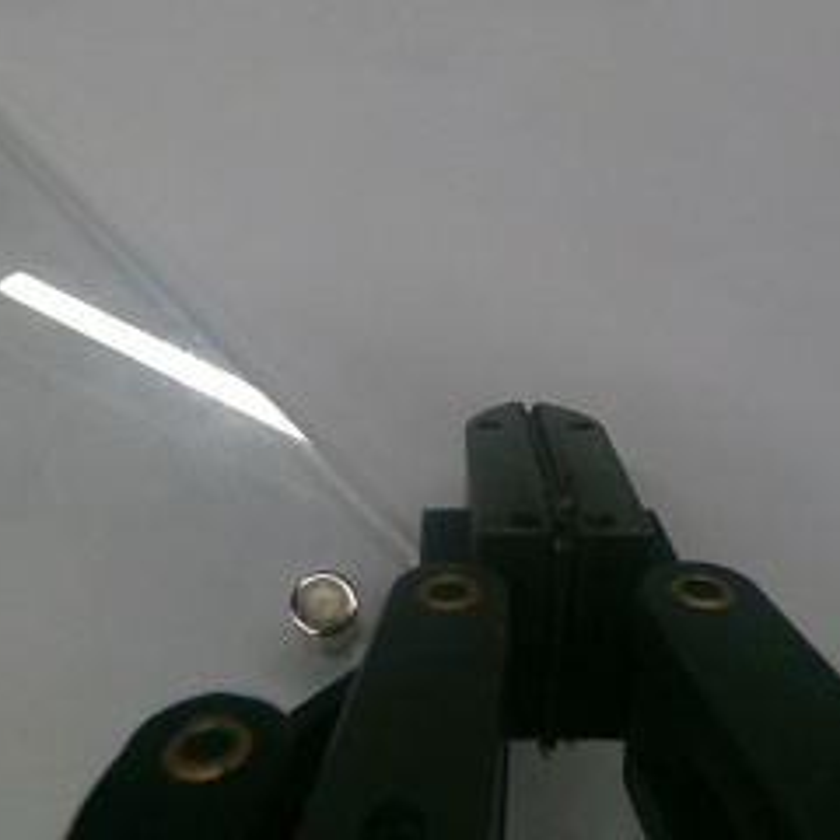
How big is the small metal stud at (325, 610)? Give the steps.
Real span: about 1.0 cm
Opposite edges: (305, 582), (349, 641)
Span in pixels = sqrt((349 - 305)^2 + (641 - 582)^2) = 74 px
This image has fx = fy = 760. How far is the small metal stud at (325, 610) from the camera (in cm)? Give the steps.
Depth = focal length * real span / span in pixels = 760 * 1.0 / 74 = 10.3 cm
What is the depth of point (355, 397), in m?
0.124
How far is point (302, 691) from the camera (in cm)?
10.2
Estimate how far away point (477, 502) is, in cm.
8.1
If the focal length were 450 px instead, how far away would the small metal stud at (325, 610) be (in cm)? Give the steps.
Depth = focal length * real span / span in pixels = 450 * 1.0 / 74 = 6.1 cm
